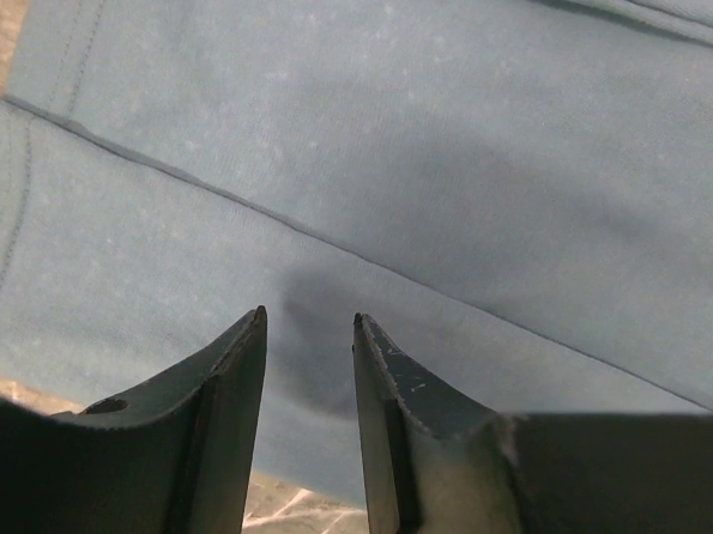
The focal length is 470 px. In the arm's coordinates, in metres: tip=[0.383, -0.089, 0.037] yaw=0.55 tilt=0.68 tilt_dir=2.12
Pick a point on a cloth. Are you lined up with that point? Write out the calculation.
Cloth: pixel (464, 162)
Spot straight below the gripper: (312, 301)
Gap right in the image ≈ 0.051 m
Gap up in the image ≈ 0.051 m
Image right, in the arm's axes = (cos(yaw), sin(yaw)) = (cos(0.55), sin(0.55)) = (0.853, 0.523)
Image up, in the arm's axes = (-sin(yaw), cos(yaw)) = (-0.523, 0.853)
Move = gap right × image right + gap up × image up = 0.051 × (0.853, 0.523) + 0.051 × (-0.523, 0.853) = (0.017, 0.070) m
Target = tip + move = (0.383, -0.089) + (0.017, 0.070) = (0.400, -0.019) m
Length of the move = √(0.017² + 0.070²) = 0.072 m
Lined up (within 0.02 m)? 0.072 ≥ 0.02, so no
